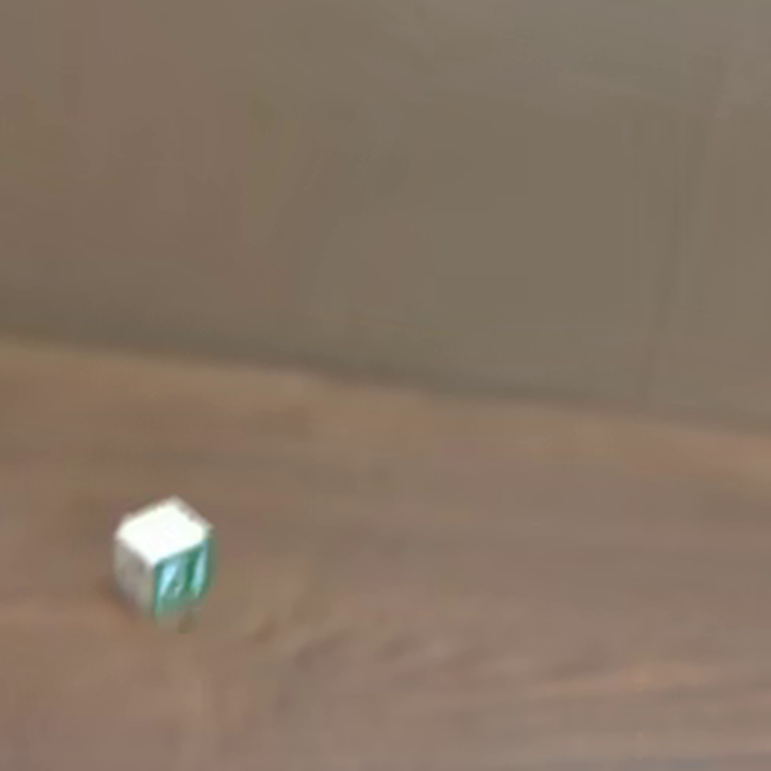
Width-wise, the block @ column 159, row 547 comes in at 40 millimetres.
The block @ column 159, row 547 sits 399 millimetres from the camera.
